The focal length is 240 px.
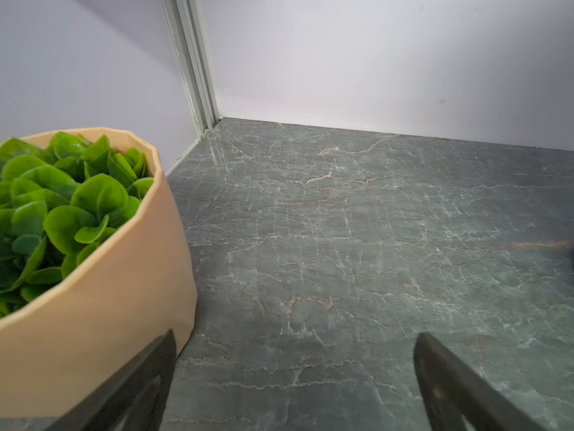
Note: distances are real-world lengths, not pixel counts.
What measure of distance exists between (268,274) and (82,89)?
0.894ft

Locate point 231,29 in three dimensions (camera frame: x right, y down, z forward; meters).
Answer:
(-0.086, -0.271, 0.375)

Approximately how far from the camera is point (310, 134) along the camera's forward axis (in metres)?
0.396

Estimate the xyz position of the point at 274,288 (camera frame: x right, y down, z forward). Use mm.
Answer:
(-11, 60, 213)

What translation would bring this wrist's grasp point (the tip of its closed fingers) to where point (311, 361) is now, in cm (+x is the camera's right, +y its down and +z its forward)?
(1.8, 4.8, 7.9)

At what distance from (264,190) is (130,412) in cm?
24.2

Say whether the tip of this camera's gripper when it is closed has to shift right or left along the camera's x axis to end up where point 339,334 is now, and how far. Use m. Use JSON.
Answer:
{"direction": "right", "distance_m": 0.041}

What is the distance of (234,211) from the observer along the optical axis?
28.0 centimetres

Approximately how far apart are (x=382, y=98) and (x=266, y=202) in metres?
0.252

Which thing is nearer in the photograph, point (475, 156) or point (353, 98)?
point (475, 156)

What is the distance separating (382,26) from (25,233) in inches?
16.17

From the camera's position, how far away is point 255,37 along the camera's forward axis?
373 mm

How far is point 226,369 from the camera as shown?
173 millimetres

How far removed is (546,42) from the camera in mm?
294

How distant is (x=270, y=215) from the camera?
0.274m

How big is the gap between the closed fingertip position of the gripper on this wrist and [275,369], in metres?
0.093

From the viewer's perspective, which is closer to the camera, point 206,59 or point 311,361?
point 311,361

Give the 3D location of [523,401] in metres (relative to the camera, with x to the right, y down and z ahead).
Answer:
(0.151, 0.111, 0.154)

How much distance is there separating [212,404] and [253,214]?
0.538 ft

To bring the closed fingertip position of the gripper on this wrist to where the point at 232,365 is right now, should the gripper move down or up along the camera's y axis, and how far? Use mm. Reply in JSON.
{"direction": "down", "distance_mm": 50}

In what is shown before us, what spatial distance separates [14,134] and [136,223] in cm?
22.1

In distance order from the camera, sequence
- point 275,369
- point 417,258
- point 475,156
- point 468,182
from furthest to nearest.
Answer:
point 475,156 > point 468,182 > point 417,258 > point 275,369

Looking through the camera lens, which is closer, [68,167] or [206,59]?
[68,167]

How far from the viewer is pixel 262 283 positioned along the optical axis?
21.7cm

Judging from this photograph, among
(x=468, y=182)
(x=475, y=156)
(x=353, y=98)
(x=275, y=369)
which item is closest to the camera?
(x=275, y=369)

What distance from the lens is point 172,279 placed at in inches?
5.52

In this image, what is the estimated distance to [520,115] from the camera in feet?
1.129
